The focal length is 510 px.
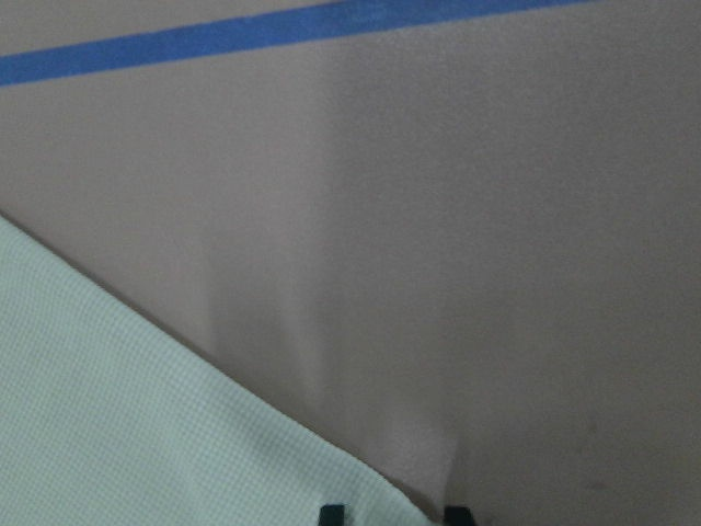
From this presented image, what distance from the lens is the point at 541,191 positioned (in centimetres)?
14.1

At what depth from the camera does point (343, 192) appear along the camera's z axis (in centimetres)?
15.3

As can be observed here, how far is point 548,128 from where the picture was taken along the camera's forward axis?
0.140m

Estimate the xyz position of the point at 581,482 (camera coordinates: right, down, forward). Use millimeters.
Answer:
(66, 64, 146)

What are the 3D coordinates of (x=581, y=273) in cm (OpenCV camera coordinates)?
(6.4, 0.3, 14.1)

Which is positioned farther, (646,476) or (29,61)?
(29,61)

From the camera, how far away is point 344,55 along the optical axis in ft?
0.491

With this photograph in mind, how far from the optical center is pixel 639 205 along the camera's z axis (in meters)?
0.137

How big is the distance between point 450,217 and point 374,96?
0.138 feet

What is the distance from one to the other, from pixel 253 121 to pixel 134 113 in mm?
42

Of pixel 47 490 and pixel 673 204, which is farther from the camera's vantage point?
pixel 47 490

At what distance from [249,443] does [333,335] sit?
4.4cm

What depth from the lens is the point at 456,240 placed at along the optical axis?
0.147 m

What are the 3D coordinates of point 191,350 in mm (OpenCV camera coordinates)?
(-54, 30, 169)

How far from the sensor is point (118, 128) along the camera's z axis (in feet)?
0.548

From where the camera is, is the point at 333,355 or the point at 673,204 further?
the point at 333,355

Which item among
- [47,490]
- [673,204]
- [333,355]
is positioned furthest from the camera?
[47,490]

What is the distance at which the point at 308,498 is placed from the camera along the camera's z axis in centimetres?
15.8

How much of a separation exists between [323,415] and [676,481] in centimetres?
10.2

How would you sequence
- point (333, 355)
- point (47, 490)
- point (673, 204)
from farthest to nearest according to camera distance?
point (47, 490) > point (333, 355) > point (673, 204)

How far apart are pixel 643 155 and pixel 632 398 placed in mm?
67

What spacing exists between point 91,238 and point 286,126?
0.259ft

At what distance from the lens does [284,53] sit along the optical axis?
15.3cm
